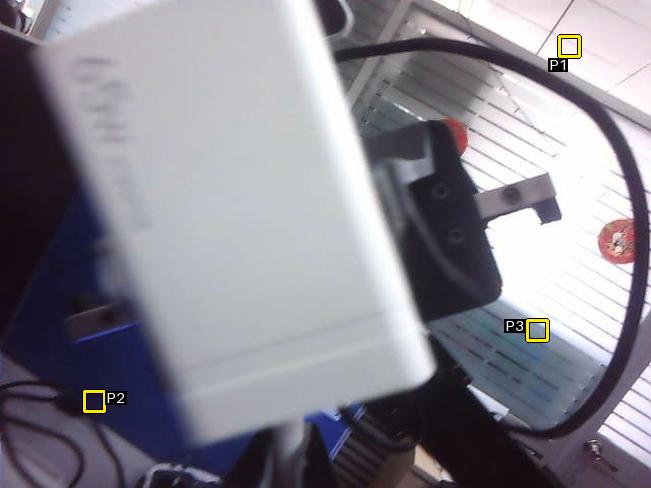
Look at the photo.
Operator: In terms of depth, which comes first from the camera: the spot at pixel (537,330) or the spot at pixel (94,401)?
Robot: The spot at pixel (94,401)
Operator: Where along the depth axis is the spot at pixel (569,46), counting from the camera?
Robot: 1.8 metres
